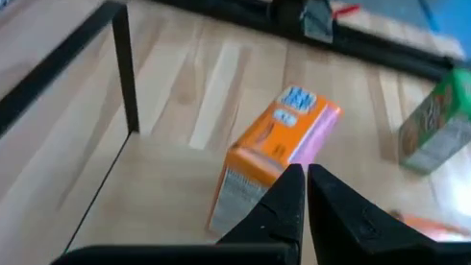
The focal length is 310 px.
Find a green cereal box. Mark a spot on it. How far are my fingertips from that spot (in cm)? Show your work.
Where the fingertips would meet: pixel (311, 181), depth ≈ 10.9 cm
Green cereal box: pixel (451, 116), depth ≈ 34.0 cm
Forward = object depth - fingertip depth = 34.0 - 10.9 = 23.1 cm
Right of the fingertips ≈ 17.5 cm
Down from the fingertips ≈ -3.1 cm
Distance = sqrt(forward^2 + right^2 + down^2) = sqrt(23.1^2 + 17.5^2 + (-3.1)^2) = 29.1 cm
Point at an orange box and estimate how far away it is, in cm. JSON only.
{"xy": [280, 142], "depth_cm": 16.7}
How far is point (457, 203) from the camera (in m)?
0.40
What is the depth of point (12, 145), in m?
0.29
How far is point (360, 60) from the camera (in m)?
0.54
